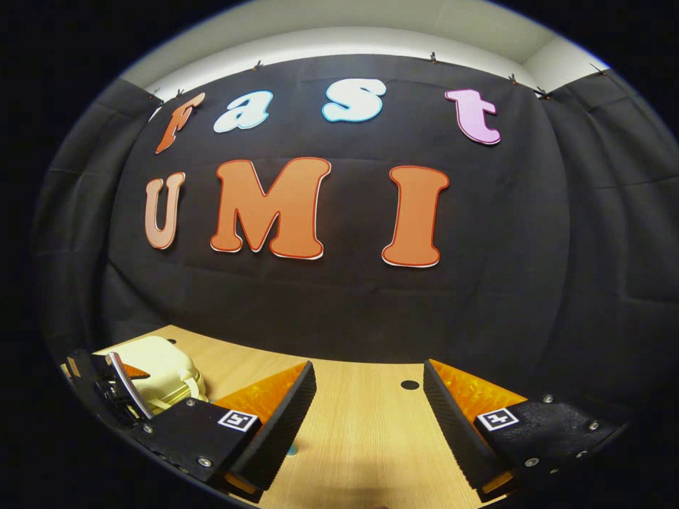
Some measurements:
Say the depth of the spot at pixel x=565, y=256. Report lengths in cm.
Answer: roughly 49.8cm
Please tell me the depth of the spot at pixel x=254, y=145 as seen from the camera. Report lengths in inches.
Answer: roughly 24.0in
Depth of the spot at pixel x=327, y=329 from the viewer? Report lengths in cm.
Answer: roughly 66.5cm
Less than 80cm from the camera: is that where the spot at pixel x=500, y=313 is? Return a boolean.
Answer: true
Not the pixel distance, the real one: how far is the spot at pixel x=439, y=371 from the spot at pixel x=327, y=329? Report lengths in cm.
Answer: roughly 58.6cm
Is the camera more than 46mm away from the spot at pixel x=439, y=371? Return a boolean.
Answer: true
